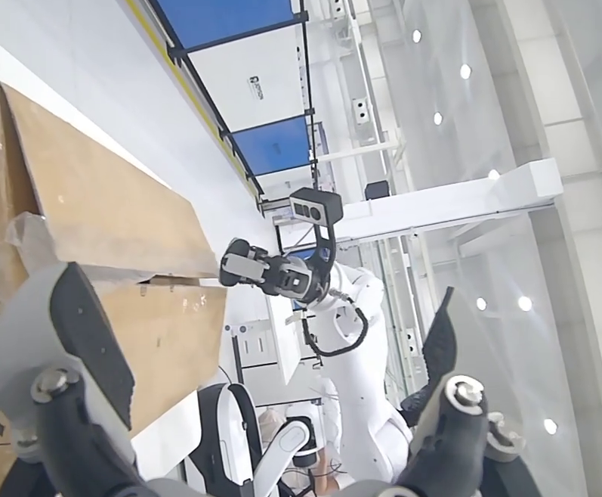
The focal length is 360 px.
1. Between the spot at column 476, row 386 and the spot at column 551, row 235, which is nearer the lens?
the spot at column 476, row 386
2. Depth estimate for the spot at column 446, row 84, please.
roughly 6.11 metres
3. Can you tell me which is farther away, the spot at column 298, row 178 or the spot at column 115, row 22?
the spot at column 298, row 178
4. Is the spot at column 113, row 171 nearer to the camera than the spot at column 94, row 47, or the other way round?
the spot at column 113, row 171
